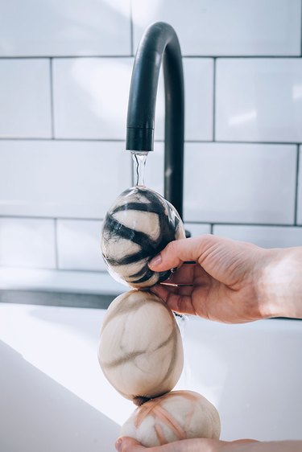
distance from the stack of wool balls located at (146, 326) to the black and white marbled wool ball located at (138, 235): 8cm
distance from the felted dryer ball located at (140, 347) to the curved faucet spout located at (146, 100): 20cm
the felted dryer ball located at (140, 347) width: 7cm
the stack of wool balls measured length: 21cm
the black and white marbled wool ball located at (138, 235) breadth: 7cm
